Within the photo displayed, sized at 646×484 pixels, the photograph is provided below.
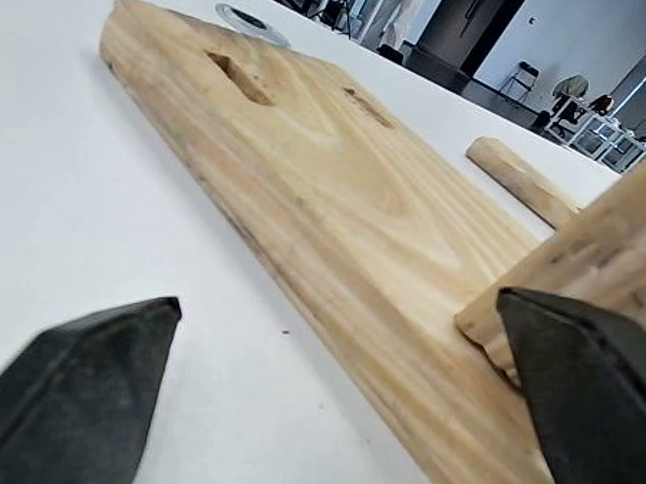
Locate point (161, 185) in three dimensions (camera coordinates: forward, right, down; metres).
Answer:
(0.160, -0.059, -0.020)

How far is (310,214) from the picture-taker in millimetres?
137

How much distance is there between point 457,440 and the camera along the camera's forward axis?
0.105 m

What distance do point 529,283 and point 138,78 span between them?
17.5 centimetres

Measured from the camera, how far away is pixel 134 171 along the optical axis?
15.9 cm

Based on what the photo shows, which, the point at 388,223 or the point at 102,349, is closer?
the point at 102,349

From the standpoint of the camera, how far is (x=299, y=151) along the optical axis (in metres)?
0.171

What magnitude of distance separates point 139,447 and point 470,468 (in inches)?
3.06

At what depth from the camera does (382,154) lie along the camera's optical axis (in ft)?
0.734

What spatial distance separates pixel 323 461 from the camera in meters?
0.100

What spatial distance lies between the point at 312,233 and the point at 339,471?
0.069 meters

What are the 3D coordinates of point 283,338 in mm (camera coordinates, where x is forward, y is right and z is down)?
(126, -12, 29)

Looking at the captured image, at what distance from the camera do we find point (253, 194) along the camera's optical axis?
152 millimetres

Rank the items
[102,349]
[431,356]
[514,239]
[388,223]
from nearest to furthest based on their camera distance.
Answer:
1. [102,349]
2. [431,356]
3. [388,223]
4. [514,239]

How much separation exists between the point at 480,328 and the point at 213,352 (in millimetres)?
74

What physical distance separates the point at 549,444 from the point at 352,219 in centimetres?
9.0

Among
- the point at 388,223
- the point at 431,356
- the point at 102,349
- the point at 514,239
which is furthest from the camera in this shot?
the point at 514,239

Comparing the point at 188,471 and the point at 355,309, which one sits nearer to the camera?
the point at 188,471

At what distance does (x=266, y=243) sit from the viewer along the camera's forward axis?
148 millimetres

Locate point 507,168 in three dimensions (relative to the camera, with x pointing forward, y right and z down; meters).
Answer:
(0.404, 0.166, -0.065)

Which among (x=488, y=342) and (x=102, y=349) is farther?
(x=488, y=342)

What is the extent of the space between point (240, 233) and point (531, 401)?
109mm

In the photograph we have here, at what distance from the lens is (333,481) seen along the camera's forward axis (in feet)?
0.321
